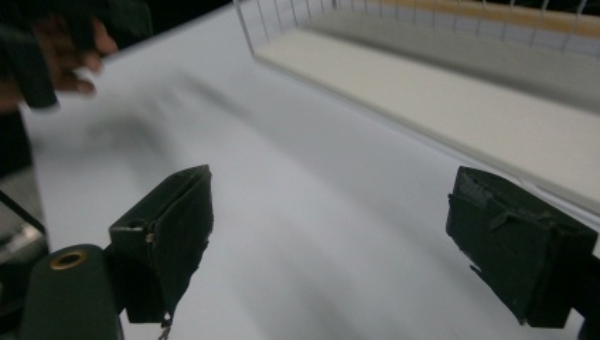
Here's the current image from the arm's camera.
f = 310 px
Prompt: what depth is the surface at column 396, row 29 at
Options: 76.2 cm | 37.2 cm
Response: 37.2 cm

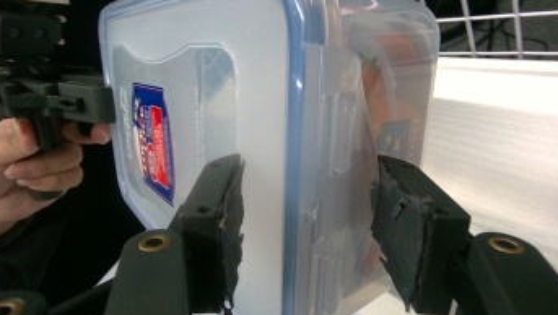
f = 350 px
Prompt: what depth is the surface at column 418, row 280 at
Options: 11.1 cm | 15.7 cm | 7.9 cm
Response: 7.9 cm

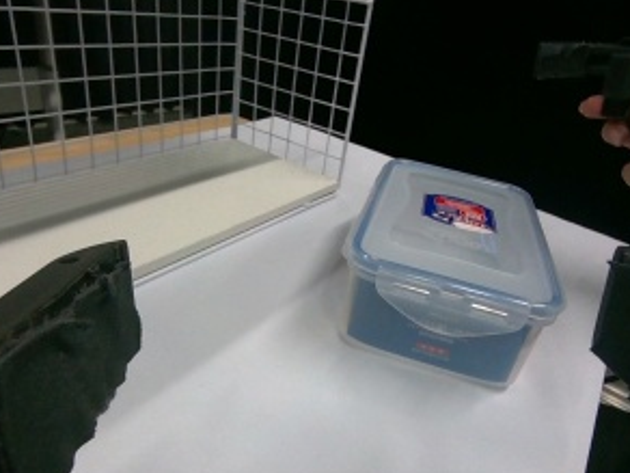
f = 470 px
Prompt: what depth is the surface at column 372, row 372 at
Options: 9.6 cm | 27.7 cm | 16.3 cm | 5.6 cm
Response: 27.7 cm

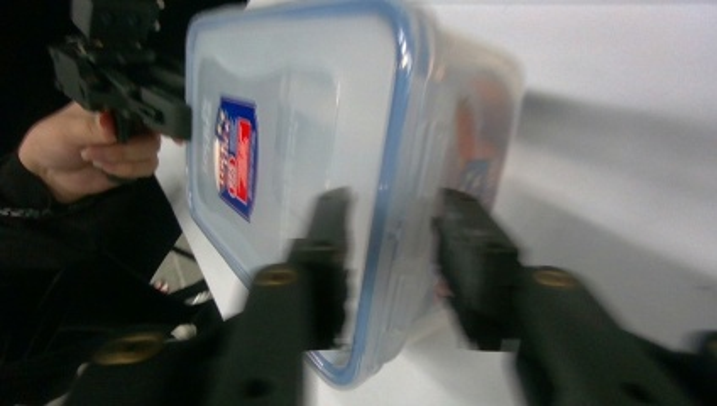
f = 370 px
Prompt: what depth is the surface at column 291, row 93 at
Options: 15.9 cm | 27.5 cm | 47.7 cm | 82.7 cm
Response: 15.9 cm

